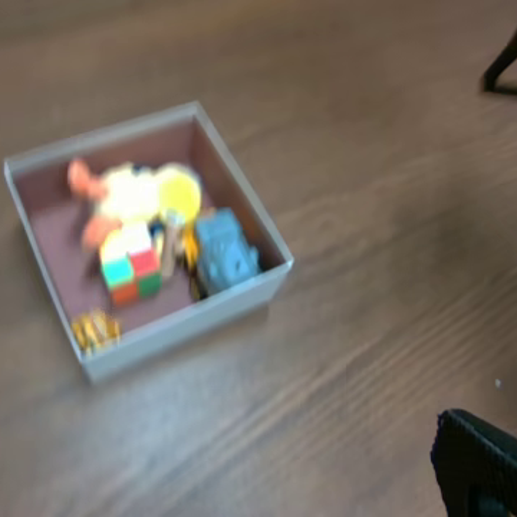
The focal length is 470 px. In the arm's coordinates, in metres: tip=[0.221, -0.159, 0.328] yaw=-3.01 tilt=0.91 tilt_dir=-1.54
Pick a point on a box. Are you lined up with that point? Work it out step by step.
Box: pixel (171, 135)
Going straight down, the gripper lands at: (155, 470)
Offset right in the image ≈ -0.004 m
Offset up in the image ≈ 0.311 m
Image right, in the arm's axes = (cos(yaw), sin(yaw)) = (cos(-3.01), sin(-3.01)) = (-0.991, -0.131)
Image up, in the arm's axes = (-sin(yaw), cos(yaw)) = (0.131, -0.991)
Move = offset right × image right + offset up × image up = -0.004 × (-0.991, -0.131) + 0.311 × (0.131, -0.991) = (0.045, -0.308) m
Target = tip + move = (0.221, -0.159) + (0.045, -0.308) = (0.266, -0.467) m
Length of the move = √(0.045² + (-0.308)²) = 0.311 m
Lined up (within 0.02 m)? 0.311 ≥ 0.02, so no
